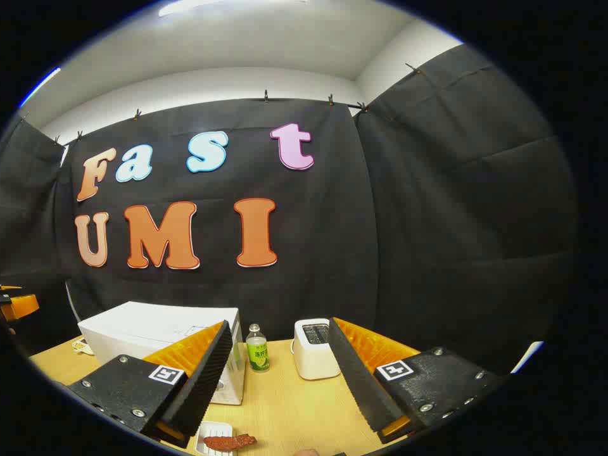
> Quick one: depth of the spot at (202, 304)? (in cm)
71.4 centimetres.
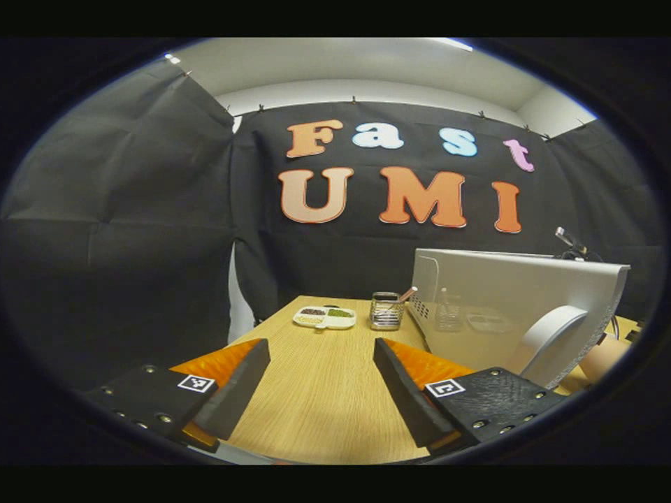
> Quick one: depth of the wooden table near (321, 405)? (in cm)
22.5 centimetres.
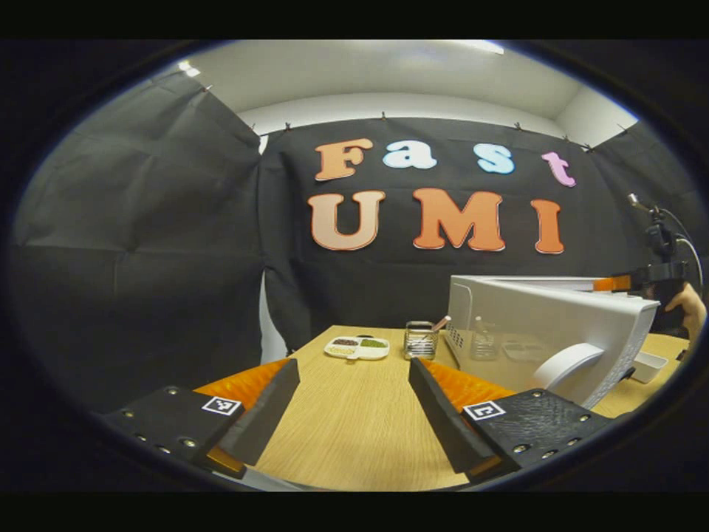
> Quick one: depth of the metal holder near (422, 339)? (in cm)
54.1 centimetres.
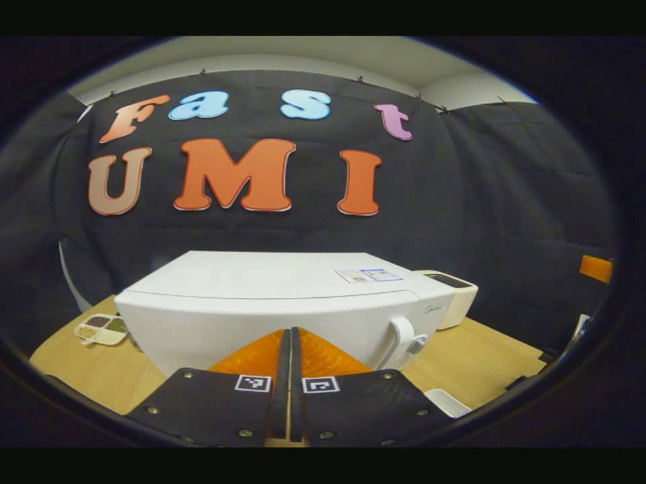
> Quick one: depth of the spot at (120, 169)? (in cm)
47.6 centimetres.
